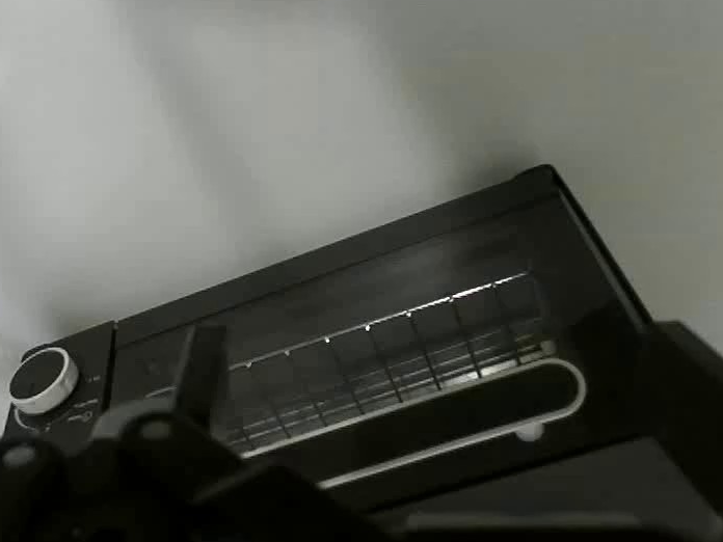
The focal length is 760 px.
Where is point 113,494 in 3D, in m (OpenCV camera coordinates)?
(-0.036, 0.033, 0.109)

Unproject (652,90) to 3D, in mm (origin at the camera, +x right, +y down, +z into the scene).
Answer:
(166, -104, 454)

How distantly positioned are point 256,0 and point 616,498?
299 millimetres

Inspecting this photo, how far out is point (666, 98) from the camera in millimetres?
458

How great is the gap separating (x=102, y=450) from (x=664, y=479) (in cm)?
28.3

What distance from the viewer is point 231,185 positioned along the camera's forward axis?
460mm

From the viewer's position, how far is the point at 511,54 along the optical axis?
0.432 m

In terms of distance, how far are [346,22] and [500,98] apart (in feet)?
0.330

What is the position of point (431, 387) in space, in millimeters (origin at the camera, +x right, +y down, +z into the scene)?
(37, 64, 421)

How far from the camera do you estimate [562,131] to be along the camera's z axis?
46.4 centimetres

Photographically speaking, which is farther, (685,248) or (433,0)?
(685,248)

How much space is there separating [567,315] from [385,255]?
11.8 centimetres

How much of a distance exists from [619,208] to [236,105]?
250 millimetres

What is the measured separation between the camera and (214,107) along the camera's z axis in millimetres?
431

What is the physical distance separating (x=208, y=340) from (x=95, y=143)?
332mm

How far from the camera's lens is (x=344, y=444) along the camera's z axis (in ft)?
1.040

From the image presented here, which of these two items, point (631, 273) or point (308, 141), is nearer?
point (308, 141)

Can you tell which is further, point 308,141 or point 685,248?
point 685,248

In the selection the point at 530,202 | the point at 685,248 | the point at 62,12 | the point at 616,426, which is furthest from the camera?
the point at 685,248

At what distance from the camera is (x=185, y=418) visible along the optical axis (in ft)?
0.391

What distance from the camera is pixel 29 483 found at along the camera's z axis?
98mm

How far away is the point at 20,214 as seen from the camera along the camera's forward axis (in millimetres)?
455

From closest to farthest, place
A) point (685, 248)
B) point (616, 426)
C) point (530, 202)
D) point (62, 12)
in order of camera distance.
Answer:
1. point (616, 426)
2. point (62, 12)
3. point (530, 202)
4. point (685, 248)
